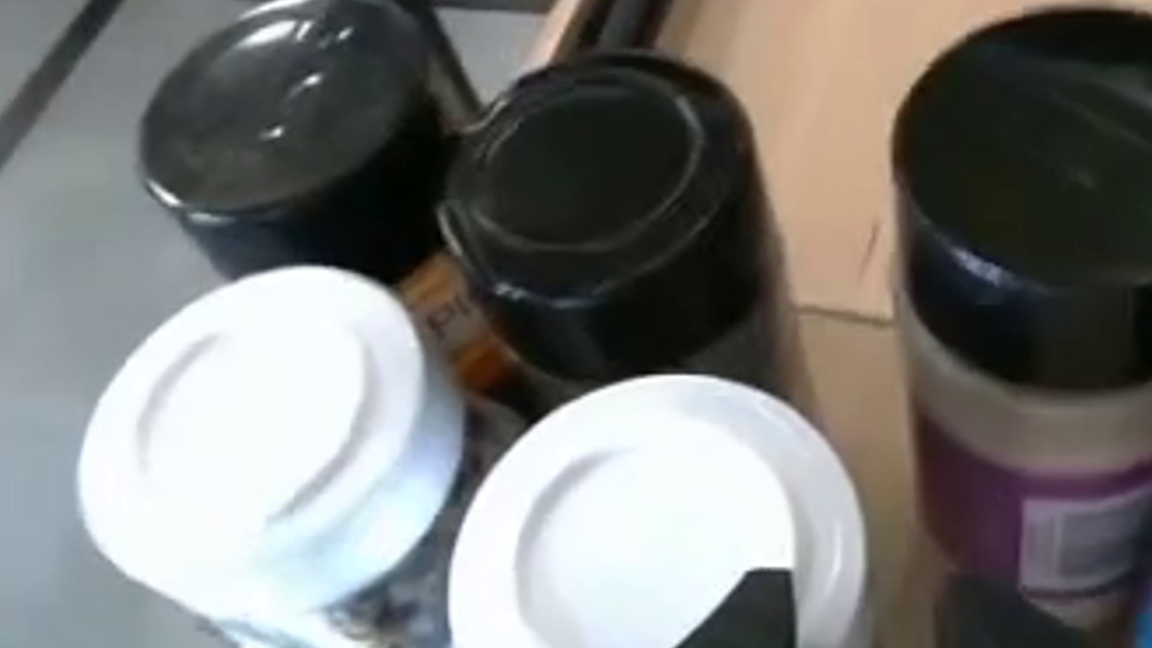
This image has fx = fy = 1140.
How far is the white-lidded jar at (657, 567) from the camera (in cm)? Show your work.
Actual size ≈ 4.2 cm
Endpoints: (452, 573), (865, 561)
Size in pixels = √((865 - 452)² + (573 - 561)²) = 413 px
Distance = focal length · actual size / size in pixels = 1140 · 4.2 / 413 = 11.6 cm
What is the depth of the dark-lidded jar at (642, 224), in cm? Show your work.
Actual size ≈ 4.2 cm
Endpoints: (446, 231), (772, 221)
Size in pixels = √((772 - 446)² + (231 - 221)²) = 326 px
Distance = focal length · actual size / size in pixels = 1140 · 4.2 / 326 = 14.7 cm
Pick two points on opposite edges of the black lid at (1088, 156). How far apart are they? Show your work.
Actual size ≈ 4.7 cm
Endpoints: (1088, 8), (1088, 387)
Size in pixels = 387 - 8 = 379 px
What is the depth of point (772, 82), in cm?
35.5
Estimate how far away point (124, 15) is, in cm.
171.7
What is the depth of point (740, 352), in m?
0.155
